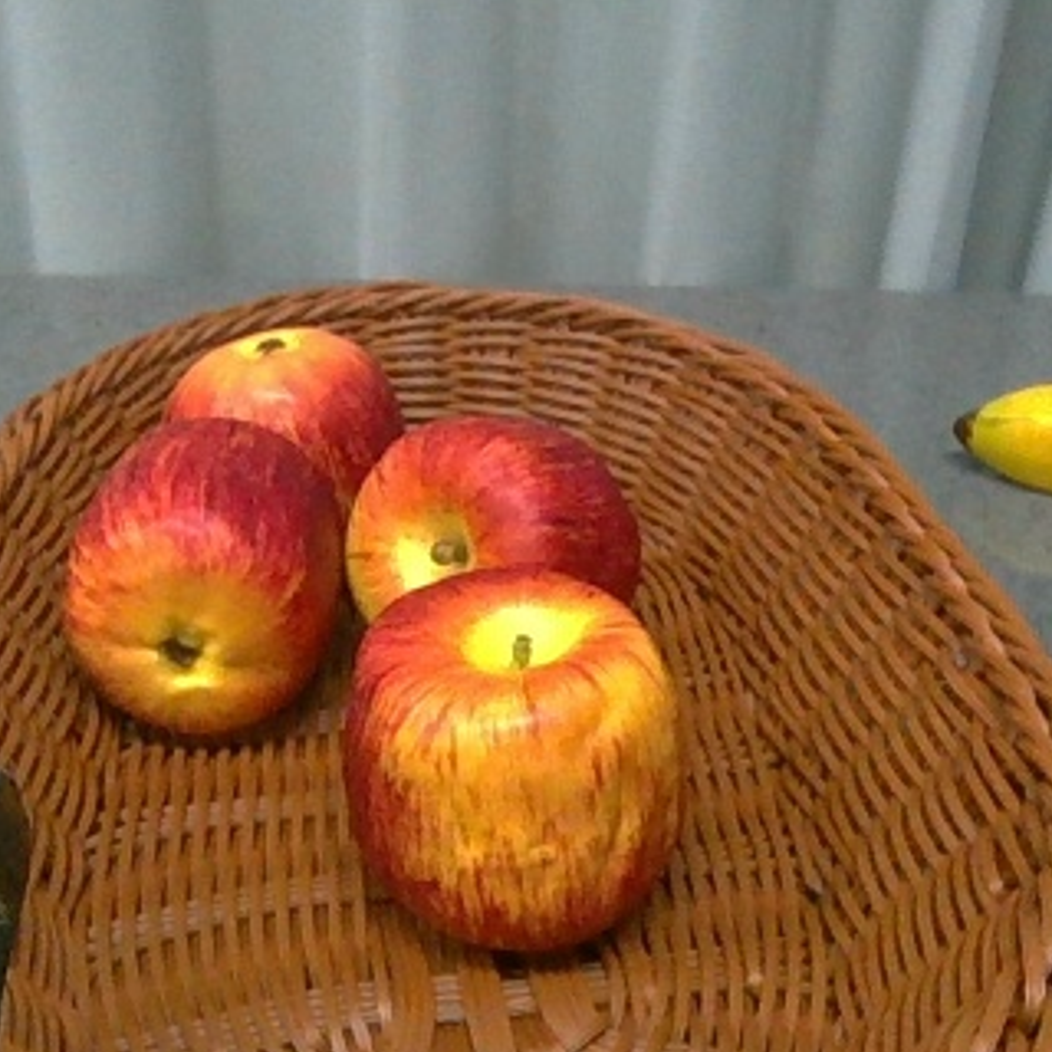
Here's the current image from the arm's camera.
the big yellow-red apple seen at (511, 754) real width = 6 cm.
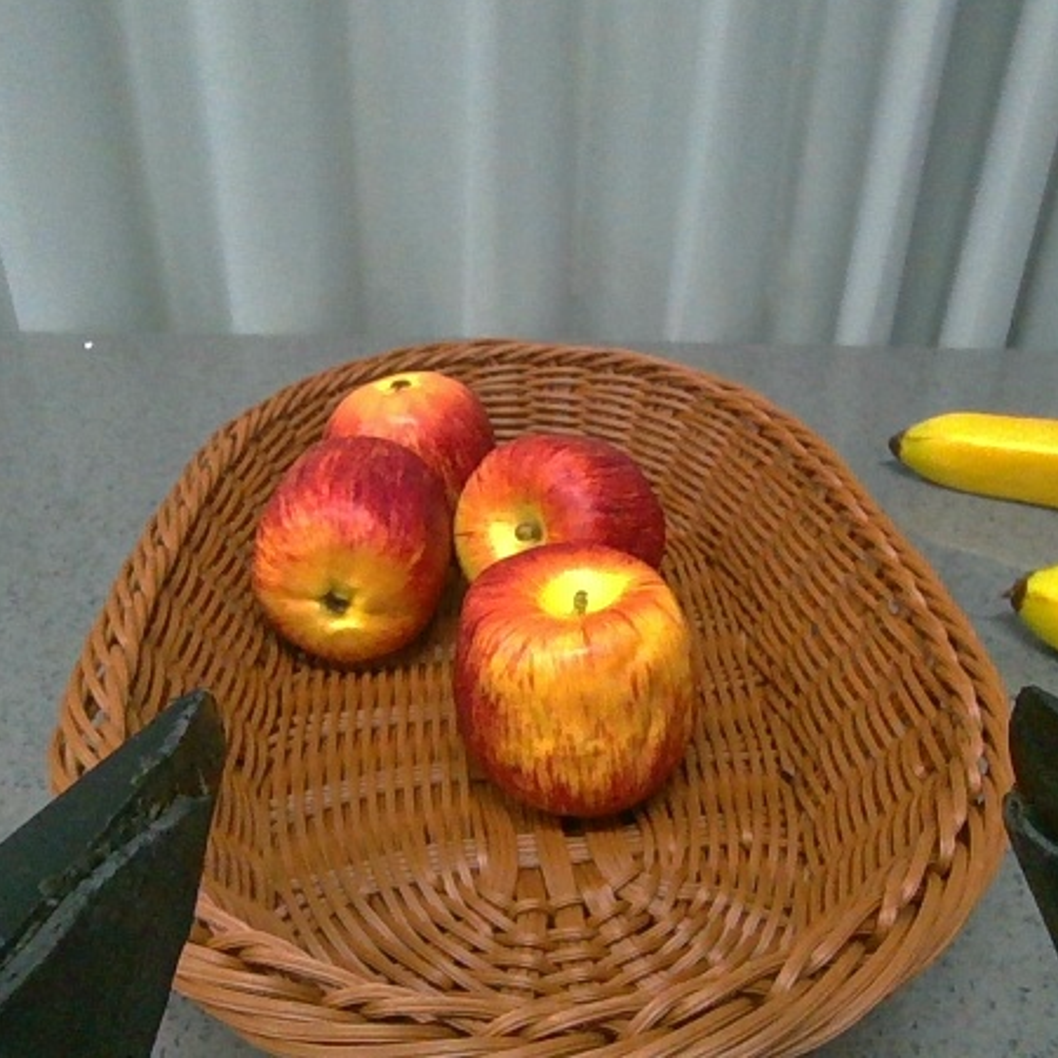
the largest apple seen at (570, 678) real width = 6 cm.
